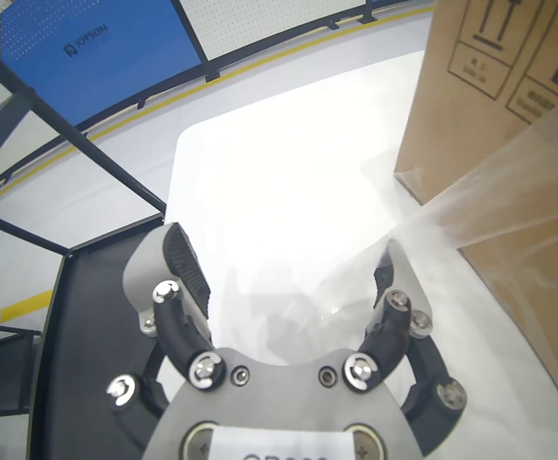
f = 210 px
How far is the spot at (120, 259) from where the picture was taken (metres)? Just the number. Answer: 0.526
How far is the spot at (126, 104) from where the picture was taken (metres)? Just the number. Answer: 1.836
How far is the spot at (477, 244) from where the picture was taken (metres)? Just the number. Answer: 0.137
How far is the spot at (438, 139) from where the picture was taken (metres)? Just the number. Answer: 0.133
How far is the spot at (372, 157) from where the picture was taken (metres)? Just the number. Answer: 0.224
How far is the spot at (74, 56) from where the picture was taken (metres)? Just the number. Answer: 1.424
In the actual world, the spot at (372, 157) is how far from the spot at (331, 138) (metres)? Just the number. Answer: 0.058
